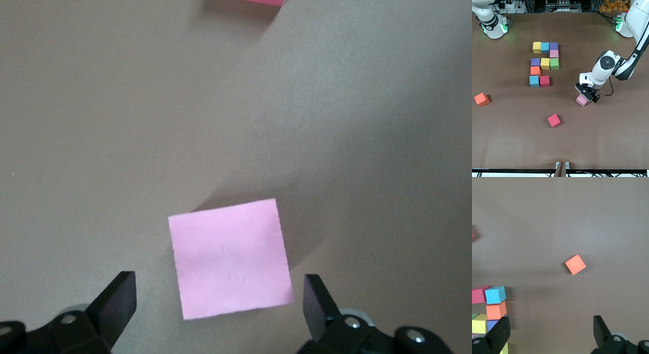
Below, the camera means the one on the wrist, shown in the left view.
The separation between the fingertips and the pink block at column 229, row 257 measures 0.019 m.
